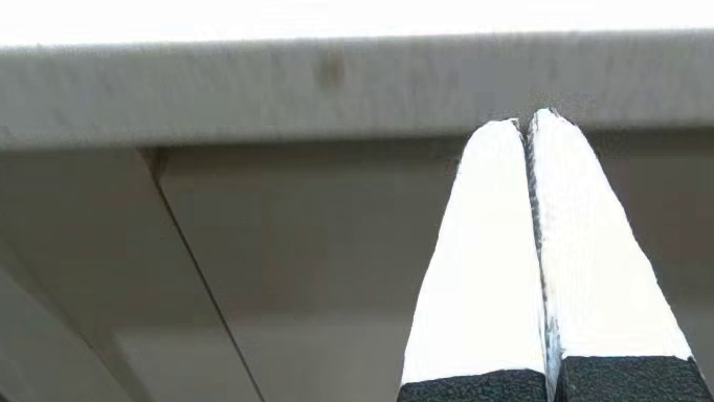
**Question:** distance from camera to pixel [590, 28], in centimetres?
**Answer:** 17.5

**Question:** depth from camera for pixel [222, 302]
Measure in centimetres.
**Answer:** 30.1

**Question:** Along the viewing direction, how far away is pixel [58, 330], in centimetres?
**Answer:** 30.3

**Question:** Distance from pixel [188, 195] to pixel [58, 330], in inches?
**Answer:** 4.1

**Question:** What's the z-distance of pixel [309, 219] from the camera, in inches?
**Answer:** 9.9

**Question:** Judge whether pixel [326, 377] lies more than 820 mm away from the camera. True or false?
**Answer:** False

